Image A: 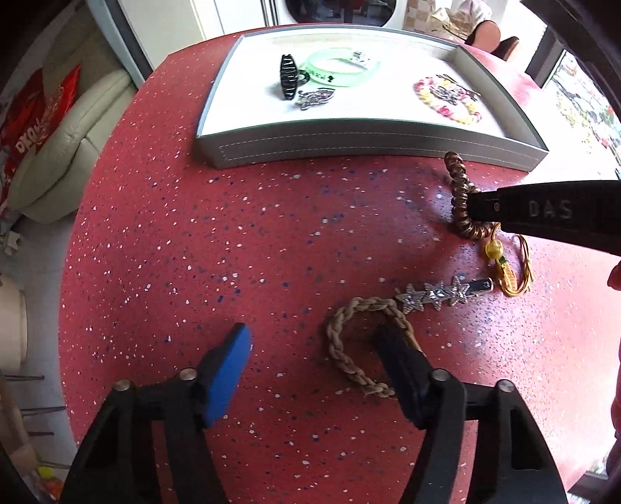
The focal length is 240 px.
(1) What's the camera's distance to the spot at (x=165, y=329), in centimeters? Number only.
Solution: 12.7
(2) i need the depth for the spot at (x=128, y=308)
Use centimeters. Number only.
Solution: 13.2
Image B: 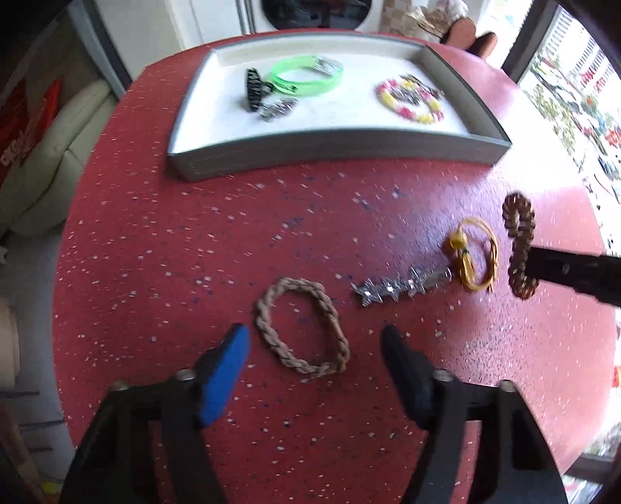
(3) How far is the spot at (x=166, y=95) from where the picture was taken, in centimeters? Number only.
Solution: 20.9
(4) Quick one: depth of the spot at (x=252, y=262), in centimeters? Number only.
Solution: 14.7
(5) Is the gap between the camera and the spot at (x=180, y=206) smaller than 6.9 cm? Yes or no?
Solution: No
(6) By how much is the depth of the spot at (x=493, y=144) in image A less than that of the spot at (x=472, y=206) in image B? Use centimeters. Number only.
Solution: 3.8
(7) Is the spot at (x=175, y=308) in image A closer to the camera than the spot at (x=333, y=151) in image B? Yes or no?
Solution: Yes
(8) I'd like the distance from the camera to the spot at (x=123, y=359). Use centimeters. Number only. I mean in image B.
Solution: 12.8
